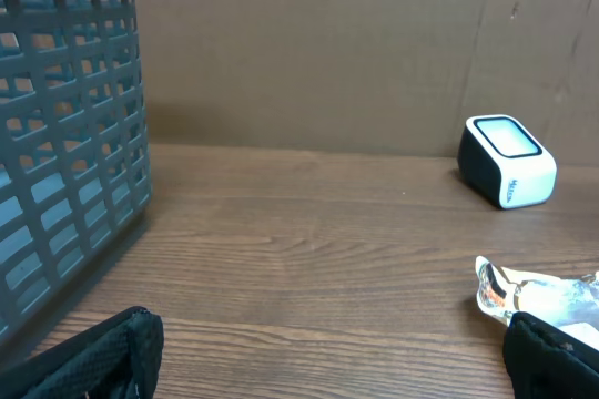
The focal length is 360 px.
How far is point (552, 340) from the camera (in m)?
0.076
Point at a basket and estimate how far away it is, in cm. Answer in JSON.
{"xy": [51, 166], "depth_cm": 24.8}
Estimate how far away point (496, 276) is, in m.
0.319
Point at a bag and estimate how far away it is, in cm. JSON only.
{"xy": [594, 299], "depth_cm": 30.0}
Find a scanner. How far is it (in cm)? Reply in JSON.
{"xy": [508, 161], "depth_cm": 45.8}
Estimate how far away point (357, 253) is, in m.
0.391
